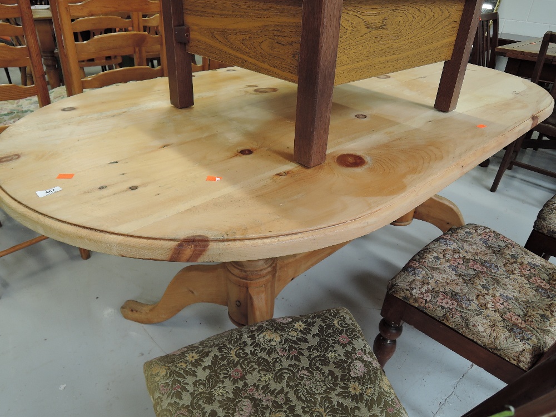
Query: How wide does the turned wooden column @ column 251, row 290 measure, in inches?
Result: 5.2 inches.
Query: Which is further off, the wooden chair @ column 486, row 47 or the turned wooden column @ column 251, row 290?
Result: The wooden chair.
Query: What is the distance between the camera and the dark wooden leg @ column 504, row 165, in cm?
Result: 266.6 centimeters.
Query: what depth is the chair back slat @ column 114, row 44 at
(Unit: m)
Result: 1.941 meters.
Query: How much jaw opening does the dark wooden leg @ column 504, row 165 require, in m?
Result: 0.041 meters.
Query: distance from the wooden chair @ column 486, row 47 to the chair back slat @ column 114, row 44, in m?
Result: 2.193 meters.
